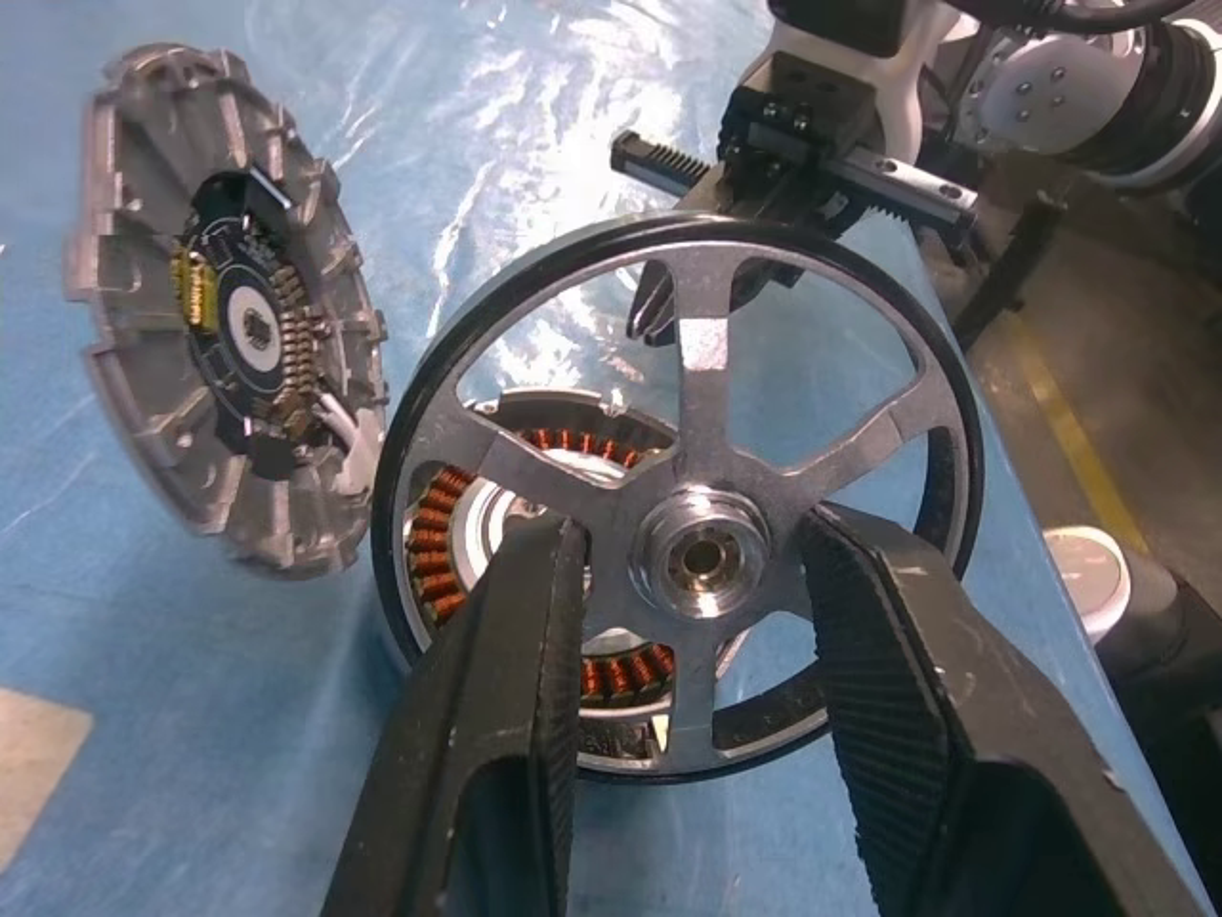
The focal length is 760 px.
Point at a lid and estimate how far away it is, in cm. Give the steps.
Position in the image: (214, 258)
Edge pixels: (140, 49), (310, 576)
Size in pixels = sqrt((310 - 140)^2 + (576 - 49)^2) = 554 px
Physical size: about 7.9 cm
Distance from the camera = focal length * physical size / size in pixels = 760 * 7.9 / 554 = 10.8 cm
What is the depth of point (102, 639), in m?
0.157
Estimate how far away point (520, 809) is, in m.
0.060
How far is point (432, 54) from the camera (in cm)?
39.7
